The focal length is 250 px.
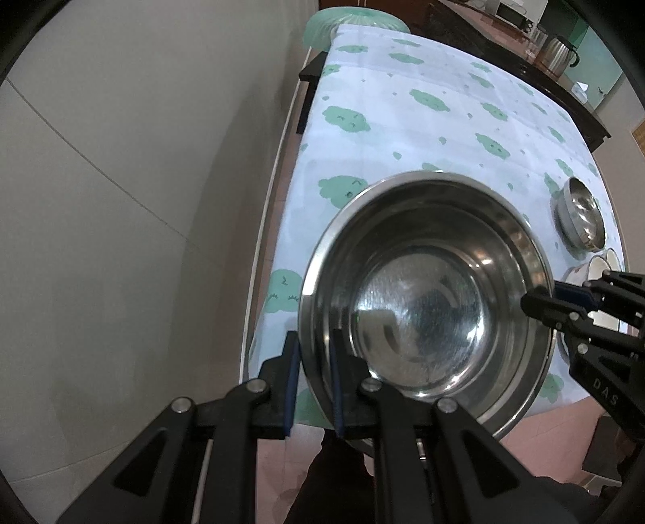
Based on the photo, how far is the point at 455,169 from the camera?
0.865 ft

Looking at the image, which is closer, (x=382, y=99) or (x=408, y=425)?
(x=408, y=425)

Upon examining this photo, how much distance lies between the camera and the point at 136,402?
308 mm

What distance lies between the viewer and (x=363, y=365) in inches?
3.71

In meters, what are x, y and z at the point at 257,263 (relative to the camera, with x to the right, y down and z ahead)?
(-0.226, -0.050, 0.942)

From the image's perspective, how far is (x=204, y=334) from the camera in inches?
22.39

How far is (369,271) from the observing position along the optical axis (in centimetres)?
16.8

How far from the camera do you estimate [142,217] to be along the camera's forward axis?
31.4 centimetres

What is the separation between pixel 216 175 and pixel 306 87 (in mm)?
1214

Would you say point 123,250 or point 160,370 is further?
point 160,370

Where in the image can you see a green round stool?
(356, 19)

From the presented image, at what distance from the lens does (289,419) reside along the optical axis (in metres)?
0.068

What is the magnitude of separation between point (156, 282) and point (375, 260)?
0.386m

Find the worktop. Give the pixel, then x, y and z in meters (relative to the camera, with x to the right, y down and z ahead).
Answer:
(422, 120), at (0.156, -0.226, 0.283)

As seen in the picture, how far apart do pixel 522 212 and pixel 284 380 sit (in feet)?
1.214

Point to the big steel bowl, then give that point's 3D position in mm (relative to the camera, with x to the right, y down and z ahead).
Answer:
[427, 298], at (83, 17, 170)

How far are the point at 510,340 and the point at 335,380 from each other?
0.491 feet

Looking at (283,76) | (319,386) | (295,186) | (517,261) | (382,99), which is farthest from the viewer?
(283,76)

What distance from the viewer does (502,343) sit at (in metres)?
0.144

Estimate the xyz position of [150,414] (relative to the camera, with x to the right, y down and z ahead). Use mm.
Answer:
(-319, 268, 342)
